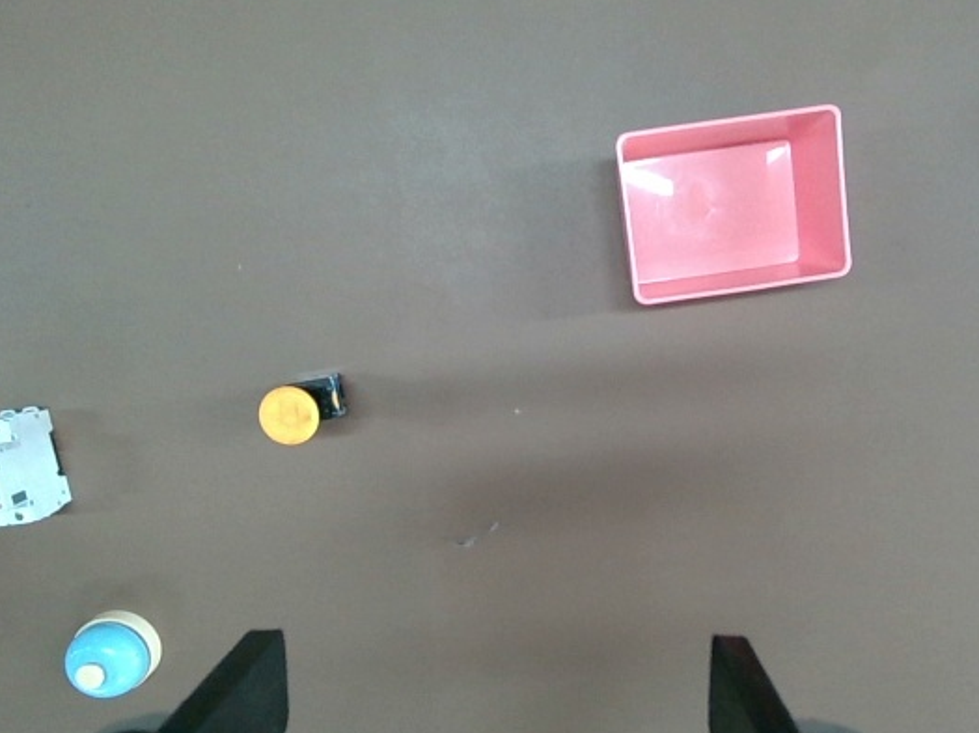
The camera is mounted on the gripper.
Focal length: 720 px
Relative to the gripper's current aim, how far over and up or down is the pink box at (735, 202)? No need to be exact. 15cm to the right, then 15cm up
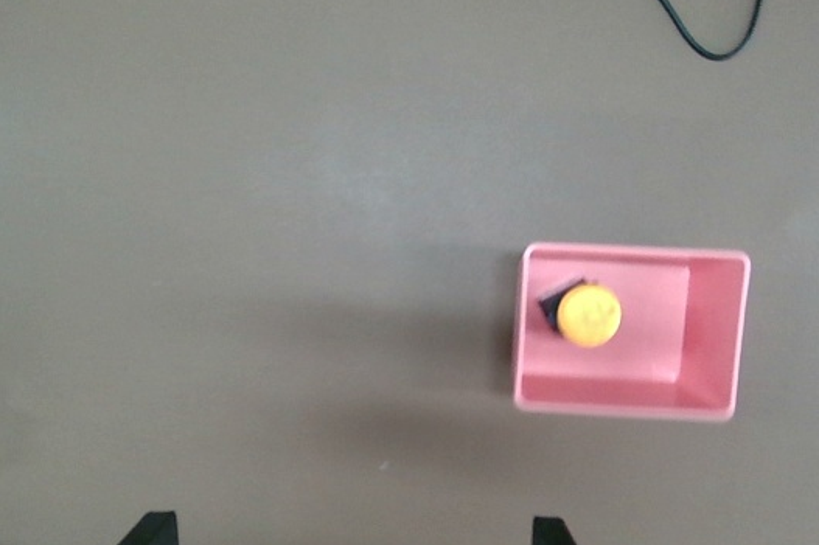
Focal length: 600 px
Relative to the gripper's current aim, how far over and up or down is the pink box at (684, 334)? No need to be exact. 23cm to the right, then 1cm up
